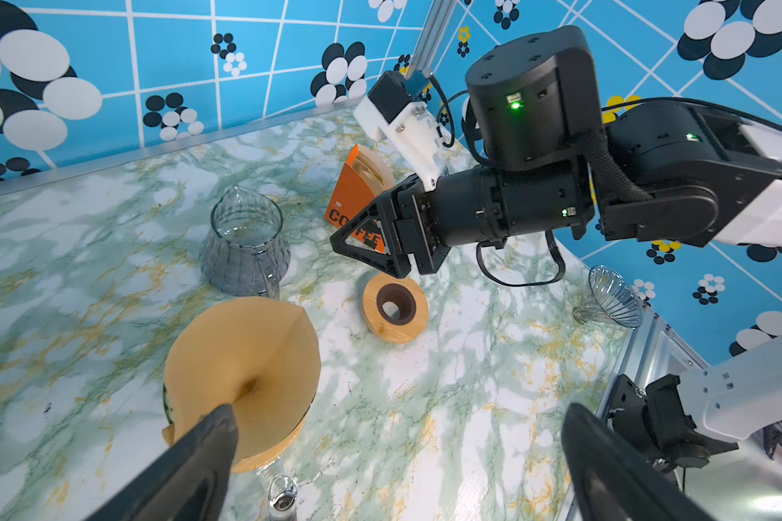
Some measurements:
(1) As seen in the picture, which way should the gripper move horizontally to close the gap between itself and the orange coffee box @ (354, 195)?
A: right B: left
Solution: B
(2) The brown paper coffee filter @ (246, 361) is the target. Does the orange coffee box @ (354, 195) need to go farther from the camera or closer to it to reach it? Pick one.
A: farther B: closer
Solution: B
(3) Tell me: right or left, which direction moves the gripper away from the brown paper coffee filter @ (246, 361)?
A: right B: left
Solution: A
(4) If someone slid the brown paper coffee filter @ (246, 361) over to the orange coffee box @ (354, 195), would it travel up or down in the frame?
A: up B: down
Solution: A
